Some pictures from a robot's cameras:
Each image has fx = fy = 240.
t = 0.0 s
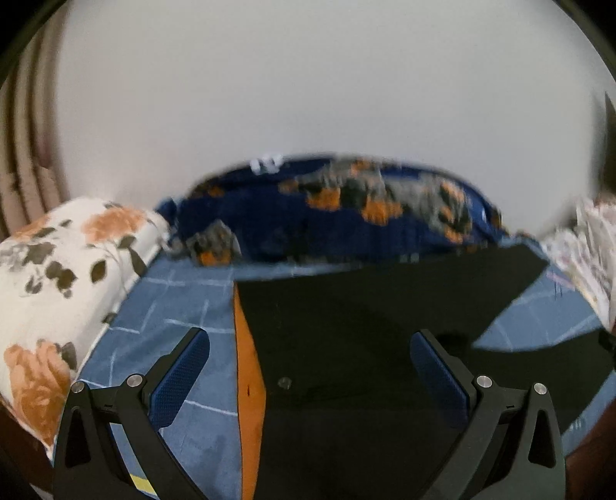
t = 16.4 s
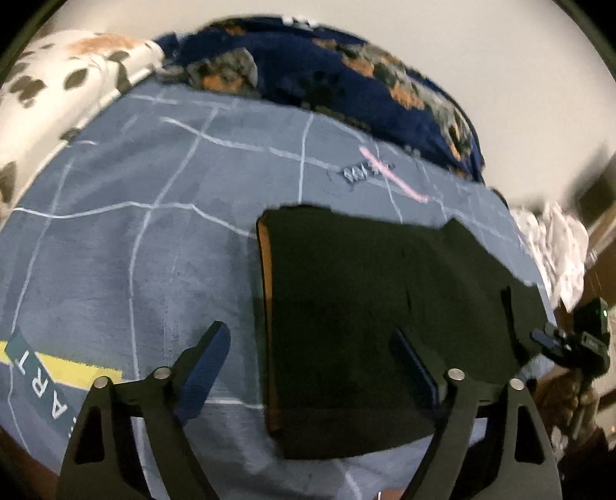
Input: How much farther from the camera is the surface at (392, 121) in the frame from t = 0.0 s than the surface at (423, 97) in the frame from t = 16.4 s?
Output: 11 cm.
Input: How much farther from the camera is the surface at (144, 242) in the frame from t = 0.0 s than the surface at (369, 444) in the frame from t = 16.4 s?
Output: 31 cm.
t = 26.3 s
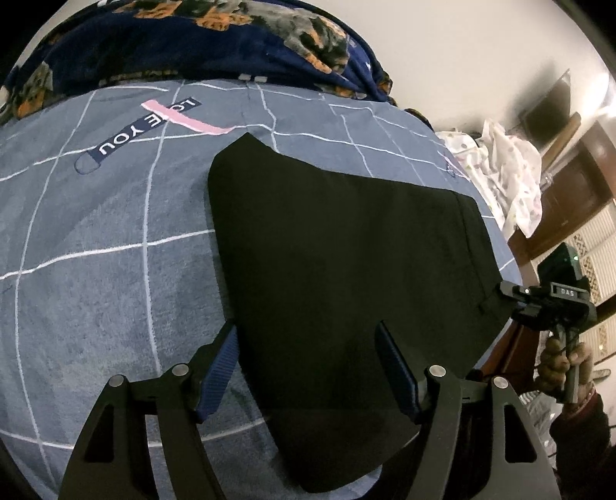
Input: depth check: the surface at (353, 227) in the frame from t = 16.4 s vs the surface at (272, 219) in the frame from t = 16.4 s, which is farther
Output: The surface at (353, 227) in the frame from t = 16.4 s.
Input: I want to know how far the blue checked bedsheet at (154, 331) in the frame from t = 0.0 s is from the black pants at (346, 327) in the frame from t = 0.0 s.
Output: 28 cm.
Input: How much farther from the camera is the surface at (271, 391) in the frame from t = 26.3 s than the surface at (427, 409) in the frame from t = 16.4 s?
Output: 4 cm.
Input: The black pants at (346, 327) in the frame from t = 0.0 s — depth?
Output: 31 cm.
